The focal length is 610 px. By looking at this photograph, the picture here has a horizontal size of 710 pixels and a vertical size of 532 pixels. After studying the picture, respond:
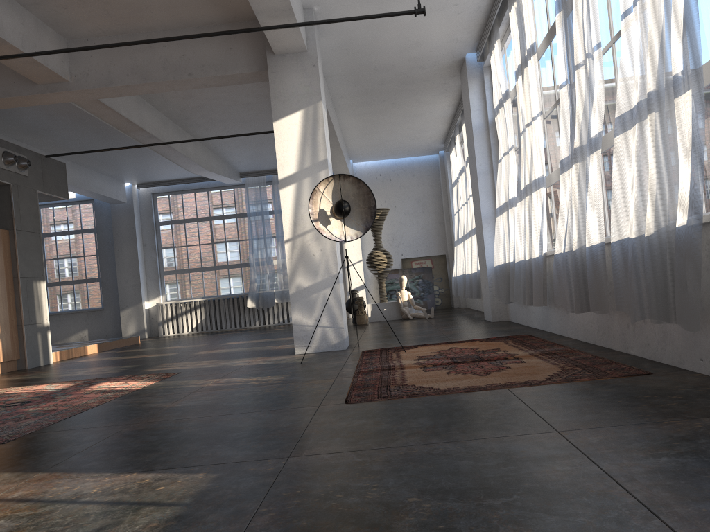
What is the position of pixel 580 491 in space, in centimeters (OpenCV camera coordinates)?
(58, 62, 180)

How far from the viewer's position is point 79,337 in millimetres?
16042

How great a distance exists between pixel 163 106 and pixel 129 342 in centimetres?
526

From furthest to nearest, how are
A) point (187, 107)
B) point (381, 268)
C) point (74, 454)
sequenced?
1. point (381, 268)
2. point (187, 107)
3. point (74, 454)

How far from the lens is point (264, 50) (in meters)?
7.27

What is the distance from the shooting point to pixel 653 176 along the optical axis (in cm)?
340

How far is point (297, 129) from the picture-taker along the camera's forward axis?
7079mm

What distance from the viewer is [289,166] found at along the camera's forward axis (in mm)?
7074

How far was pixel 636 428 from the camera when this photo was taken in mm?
2423

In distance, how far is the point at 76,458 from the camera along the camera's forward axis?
2.86 m

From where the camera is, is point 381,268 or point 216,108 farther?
point 381,268

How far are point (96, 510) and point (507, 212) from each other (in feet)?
21.7

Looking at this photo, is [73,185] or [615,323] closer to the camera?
[615,323]

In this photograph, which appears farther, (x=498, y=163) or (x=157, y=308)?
(x=157, y=308)

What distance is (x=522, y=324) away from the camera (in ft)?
26.5

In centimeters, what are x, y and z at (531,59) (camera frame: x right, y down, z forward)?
(152, -222, 621)

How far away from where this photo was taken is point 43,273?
958cm

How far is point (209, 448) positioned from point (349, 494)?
3.55ft

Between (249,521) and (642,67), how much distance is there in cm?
333

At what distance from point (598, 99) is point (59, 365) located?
8207mm

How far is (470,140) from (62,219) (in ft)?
38.6

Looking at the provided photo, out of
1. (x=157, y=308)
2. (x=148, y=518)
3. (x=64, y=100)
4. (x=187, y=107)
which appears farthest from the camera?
(x=157, y=308)

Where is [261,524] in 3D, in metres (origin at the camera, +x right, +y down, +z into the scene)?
(-0.35, 0.71, 1.79)
